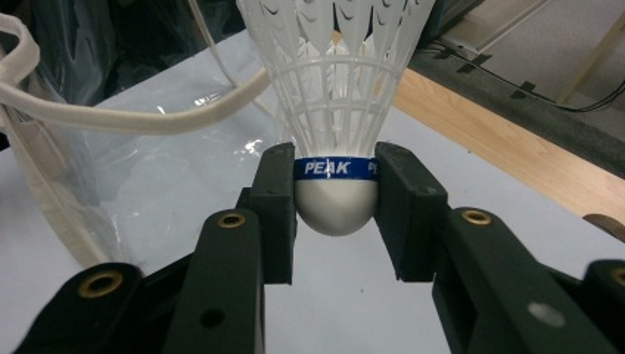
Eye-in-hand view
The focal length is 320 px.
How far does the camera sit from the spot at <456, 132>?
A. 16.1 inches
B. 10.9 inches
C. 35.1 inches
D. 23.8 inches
A
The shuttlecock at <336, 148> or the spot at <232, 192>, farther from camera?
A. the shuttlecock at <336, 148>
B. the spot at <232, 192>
B
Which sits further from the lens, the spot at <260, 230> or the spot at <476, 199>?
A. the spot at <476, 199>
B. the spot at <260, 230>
A
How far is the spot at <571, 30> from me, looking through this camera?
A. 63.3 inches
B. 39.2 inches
A
